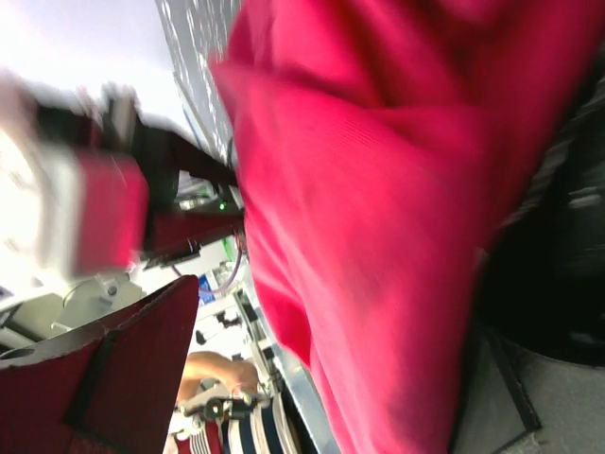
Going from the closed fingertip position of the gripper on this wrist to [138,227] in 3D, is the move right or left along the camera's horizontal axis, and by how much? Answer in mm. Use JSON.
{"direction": "left", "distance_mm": 57}

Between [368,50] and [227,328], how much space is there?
2942mm

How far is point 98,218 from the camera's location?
0.372 feet

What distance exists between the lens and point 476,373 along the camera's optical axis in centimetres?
9.0

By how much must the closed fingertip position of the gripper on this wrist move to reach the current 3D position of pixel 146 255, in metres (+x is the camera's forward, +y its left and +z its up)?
(0.021, 0.072, 0.008)

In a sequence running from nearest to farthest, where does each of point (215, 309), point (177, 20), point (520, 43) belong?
point (520, 43)
point (177, 20)
point (215, 309)

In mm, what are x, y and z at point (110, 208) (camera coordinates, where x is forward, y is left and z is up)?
(116, 62, 7)

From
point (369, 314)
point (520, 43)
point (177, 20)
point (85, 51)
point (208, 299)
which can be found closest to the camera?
point (520, 43)

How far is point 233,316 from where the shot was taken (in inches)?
110.69

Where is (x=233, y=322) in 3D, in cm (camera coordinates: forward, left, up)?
(285.1, 55.7, -70.1)

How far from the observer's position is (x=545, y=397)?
64 millimetres

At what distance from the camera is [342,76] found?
0.092 meters

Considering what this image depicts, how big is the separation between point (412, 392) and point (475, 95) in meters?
0.071

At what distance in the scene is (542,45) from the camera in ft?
0.223

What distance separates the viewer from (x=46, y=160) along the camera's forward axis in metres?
0.103

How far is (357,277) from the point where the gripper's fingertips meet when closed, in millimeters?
59

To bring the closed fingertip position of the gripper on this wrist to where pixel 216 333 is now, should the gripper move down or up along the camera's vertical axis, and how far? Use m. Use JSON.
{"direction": "down", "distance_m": 0.761}

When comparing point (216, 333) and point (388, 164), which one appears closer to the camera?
point (388, 164)

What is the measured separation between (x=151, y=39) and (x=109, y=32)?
0.211ft

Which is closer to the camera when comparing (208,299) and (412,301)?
(412,301)

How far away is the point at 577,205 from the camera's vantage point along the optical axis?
0.247ft

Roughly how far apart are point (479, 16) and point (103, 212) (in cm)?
11.3

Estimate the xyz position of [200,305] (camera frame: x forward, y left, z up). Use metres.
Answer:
(0.902, 0.257, -0.180)

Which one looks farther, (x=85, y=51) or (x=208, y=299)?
(x=208, y=299)

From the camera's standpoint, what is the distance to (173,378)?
12.0 cm

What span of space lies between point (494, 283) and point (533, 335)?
2.3 centimetres
